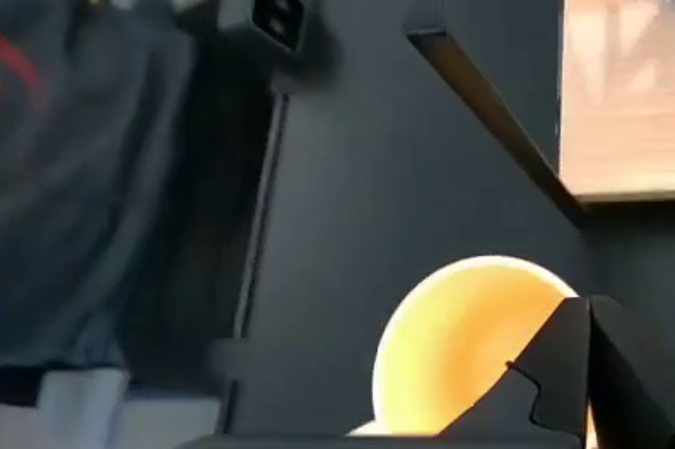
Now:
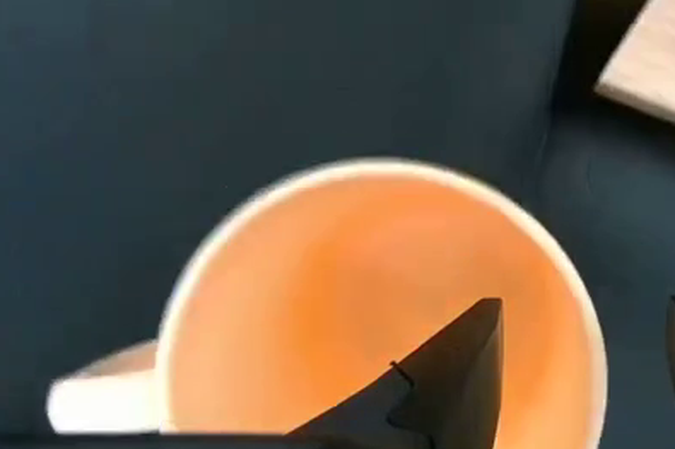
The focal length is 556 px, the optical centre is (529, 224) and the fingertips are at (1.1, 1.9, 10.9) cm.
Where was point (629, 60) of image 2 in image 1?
[584, 175]
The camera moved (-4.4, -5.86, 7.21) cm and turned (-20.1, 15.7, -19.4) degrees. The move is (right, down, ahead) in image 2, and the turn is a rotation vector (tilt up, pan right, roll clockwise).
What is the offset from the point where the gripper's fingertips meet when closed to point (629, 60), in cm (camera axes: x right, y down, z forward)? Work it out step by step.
Same point in image 1: (584, 175)
Lens distortion: small
Without the rotation = (584, 175) rotated by (20.1, -15.7, 19.4) degrees = (480, -38)
Disparity in x = 480 - 629 = -149 px
Pixels from centre = 480 - 529 = -49 px
Depth = (focal length * move right - pixels from centre * move ahead) / disparity = (556 * (-4.4) - (-49) * 7.21) / (-149) = (-2446.4 - (-353.29)) / (-149) = -2093.11 / (-149) = 14.0 cm
Right of the camera = (x - centre x) * depth / focal length = (629 - 529) * 14.0 / 556 = 2.5 cm
Down from the camera = (y - centre y) * depth / focal length = (60 - 224) * 14.0 / 556 = -4.1 cm
From the fingertips = (right, down, depth) - fingertips = (2.5, -4.1, 14.0) - (1.1, 1.9, 10.9) = (1.4, -6.0, 3.1) cm
Between the fingers? no
